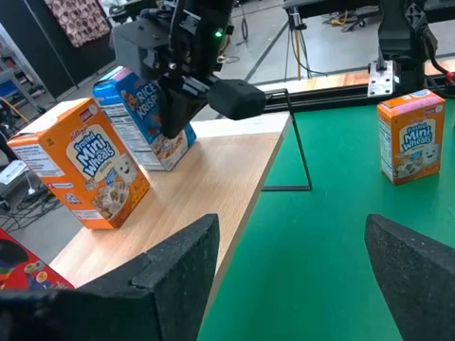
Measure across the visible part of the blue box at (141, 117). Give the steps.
Real size ≈ 12.9 cm
Edge pixels: (106, 75), (178, 160)
Size in the image = √((178 − 106)² + (160 − 75)²) = 111 px
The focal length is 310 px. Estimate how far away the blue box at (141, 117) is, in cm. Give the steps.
Depth = focal length × real size / size in the image = 310 × 12.9 / 111 = 36.0 cm
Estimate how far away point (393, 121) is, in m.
0.393
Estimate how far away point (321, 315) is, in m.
0.344
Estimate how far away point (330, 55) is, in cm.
331.7
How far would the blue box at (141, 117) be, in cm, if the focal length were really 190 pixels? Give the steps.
Depth = focal length × real size / size in the image = 190 × 12.9 / 111 = 22.1 cm
